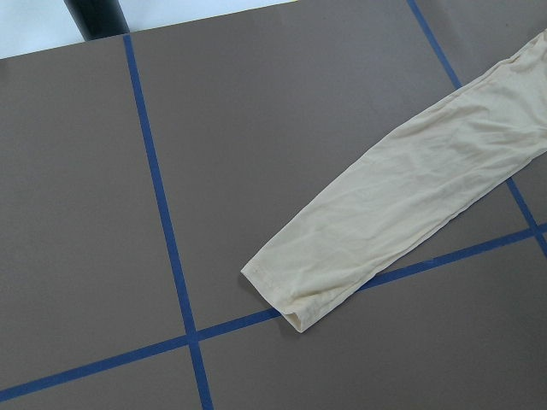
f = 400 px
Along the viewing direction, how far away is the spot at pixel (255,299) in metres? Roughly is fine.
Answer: 0.42 m
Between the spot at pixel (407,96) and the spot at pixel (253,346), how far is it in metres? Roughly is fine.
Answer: 0.36 m
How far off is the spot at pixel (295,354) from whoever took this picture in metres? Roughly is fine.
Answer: 0.40 m
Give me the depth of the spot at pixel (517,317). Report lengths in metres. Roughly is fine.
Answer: 0.42 m
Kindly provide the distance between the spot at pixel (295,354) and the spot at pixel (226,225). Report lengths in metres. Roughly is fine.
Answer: 0.15 m
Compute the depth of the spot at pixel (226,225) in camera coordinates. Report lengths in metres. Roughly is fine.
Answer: 0.44 m
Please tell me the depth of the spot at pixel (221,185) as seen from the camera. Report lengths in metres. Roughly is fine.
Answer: 0.46 m
